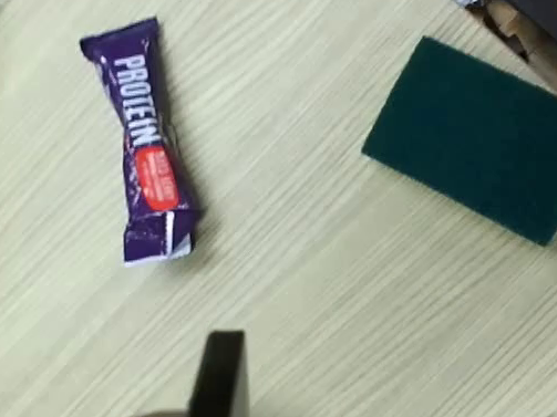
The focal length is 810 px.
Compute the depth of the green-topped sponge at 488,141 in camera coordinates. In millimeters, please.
406 millimeters
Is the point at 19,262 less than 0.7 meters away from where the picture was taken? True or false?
true
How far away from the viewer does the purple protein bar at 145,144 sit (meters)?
0.460 meters
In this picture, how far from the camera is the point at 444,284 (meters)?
0.423 meters
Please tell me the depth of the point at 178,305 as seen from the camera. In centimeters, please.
47.3 centimeters
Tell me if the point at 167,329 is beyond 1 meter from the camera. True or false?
false
